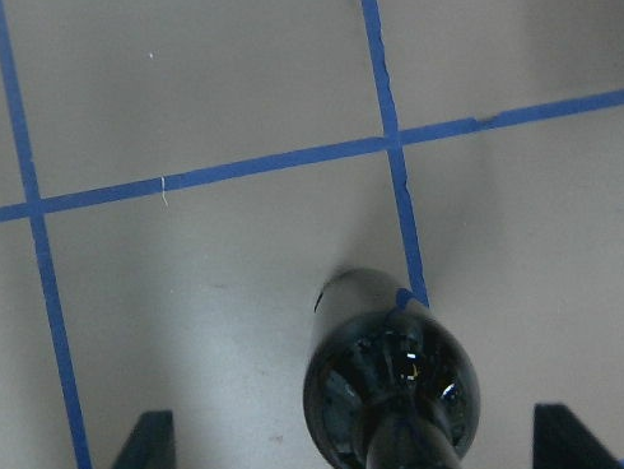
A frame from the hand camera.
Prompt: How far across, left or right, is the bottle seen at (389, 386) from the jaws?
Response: right 0.018 metres

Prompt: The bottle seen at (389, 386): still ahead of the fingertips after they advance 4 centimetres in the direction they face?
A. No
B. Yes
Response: B.

